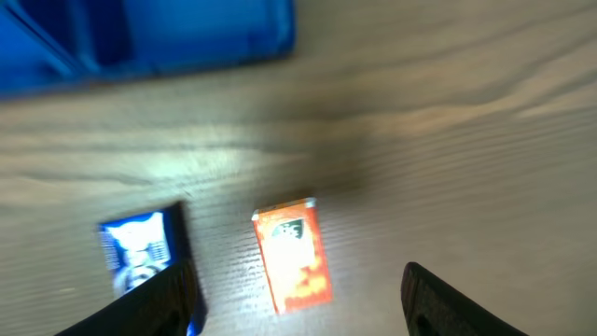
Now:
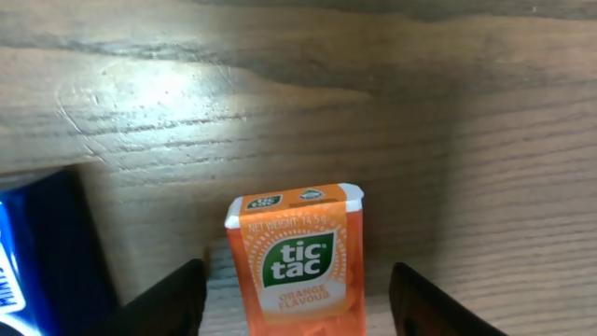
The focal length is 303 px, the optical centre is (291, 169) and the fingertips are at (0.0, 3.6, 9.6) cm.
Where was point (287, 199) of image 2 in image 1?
[279, 206]
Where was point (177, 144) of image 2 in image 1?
[225, 185]
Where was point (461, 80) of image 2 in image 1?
[355, 143]
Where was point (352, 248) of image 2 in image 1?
[309, 224]
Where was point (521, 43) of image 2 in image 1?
[380, 125]
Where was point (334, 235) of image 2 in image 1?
[303, 220]
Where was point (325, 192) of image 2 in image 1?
[296, 201]
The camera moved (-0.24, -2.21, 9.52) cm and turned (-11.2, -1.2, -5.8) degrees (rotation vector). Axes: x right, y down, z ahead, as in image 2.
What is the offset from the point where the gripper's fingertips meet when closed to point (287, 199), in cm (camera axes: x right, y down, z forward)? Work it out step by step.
In image 1: (279, 206)
Lens distortion: small
With the camera's turn undone = (279, 206) rotated by (11.2, 1.2, 5.8) degrees = (285, 146)
Disparity in y = 146 - 199 = -53 px
Pixels from centre = 146 - 169 = -23 px
Depth = (focal length * move down - pixels from centre * move ahead) / disparity = (303 * (-2.21) - (-23) * 9.52) / (-53) = (-669.63 - (-218.96)) / (-53) = -450.67 / (-53) = 8.5 cm
Right of the camera = (x - centre x) * depth / focal length = (287 - 291) * 8.5 / 303 = -0.1 cm
Down from the camera = (y - centre y) * depth / focal length = (199 - 169) * 8.5 / 303 = 0.8 cm
From the fingertips = (right, down, depth) - fingertips = (-0.1, 0.8, 8.5) - (0.0, 3.6, 9.6) = (-0.1, -2.8, -1.1) cm
Is that point where the fingertips would close? no
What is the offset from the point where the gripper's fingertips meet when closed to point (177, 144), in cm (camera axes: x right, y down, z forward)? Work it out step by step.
In image 1: (225, 185)
Lens distortion: small
With the camera's turn undone = (225, 185) rotated by (11.2, 1.2, 5.8) degrees = (233, 119)
Disparity in x = 233 - 177 = 56 px
Pixels from centre = 233 - 291 = -58 px
Depth = (focal length * move right - pixels from centre * move ahead) / disparity = (303 * (-0.24) - (-58) * 9.52) / 56 = (-72.72 - (-552.16)) / 56 = 479.44 / 56 = 8.6 cm
Right of the camera = (x - centre x) * depth / focal length = (177 - 291) * 8.6 / 303 = -3.2 cm
Down from the camera = (y - centre y) * depth / focal length = (144 - 169) * 8.6 / 303 = -0.7 cm
From the fingertips = (right, down, depth) - fingertips = (-3.2, -0.7, 8.6) - (0.0, 3.6, 9.6) = (-3.2, -4.3, -1.0) cm
Is that point where the fingertips would close? no
